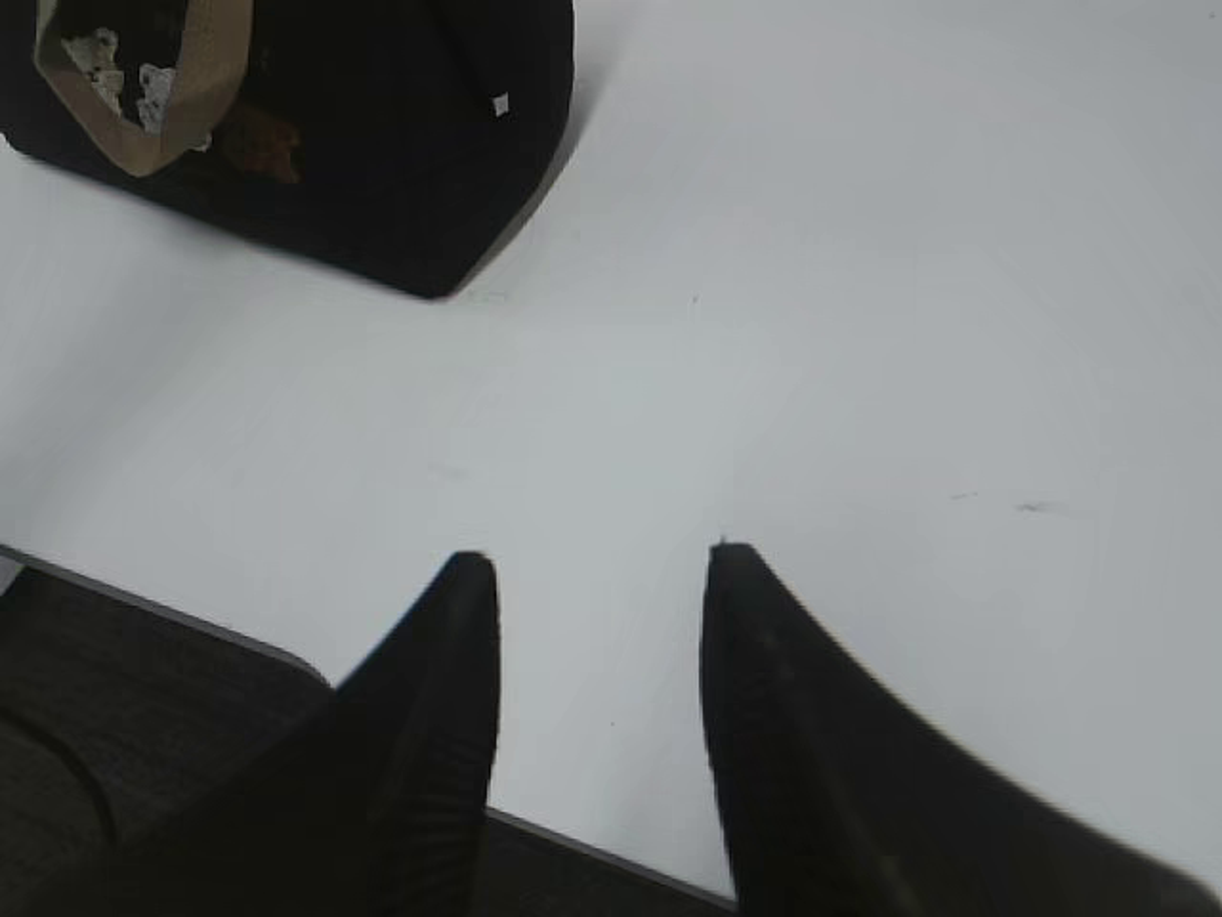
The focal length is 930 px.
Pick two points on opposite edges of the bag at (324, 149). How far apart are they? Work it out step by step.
Physical size ≈ 27.8 cm
Edges: (14, 149), (560, 149)
Size in the image = 560 - 14 = 546 px
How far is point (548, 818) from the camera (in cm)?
31.0
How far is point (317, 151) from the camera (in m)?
0.40
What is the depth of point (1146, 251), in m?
0.47
